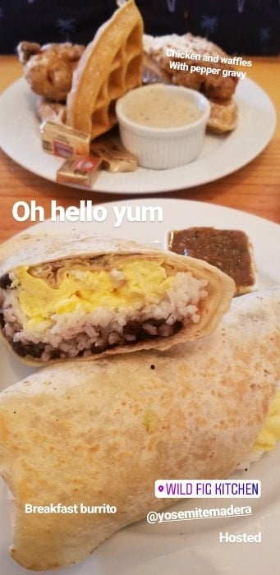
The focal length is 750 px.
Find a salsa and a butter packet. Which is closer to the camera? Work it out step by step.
Salsa: pixel (218, 251), depth ≈ 53.5 cm
Butter packet: pixel (64, 140), depth ≈ 61.3 cm
Depths: 53.5 < 61.3
Closer to the camera: salsa
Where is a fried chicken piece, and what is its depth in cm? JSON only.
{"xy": [49, 67], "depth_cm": 65.0}
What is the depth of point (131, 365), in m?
0.455
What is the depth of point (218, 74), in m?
0.655
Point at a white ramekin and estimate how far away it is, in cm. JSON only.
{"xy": [163, 138], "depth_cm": 61.4}
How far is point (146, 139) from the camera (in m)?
0.619
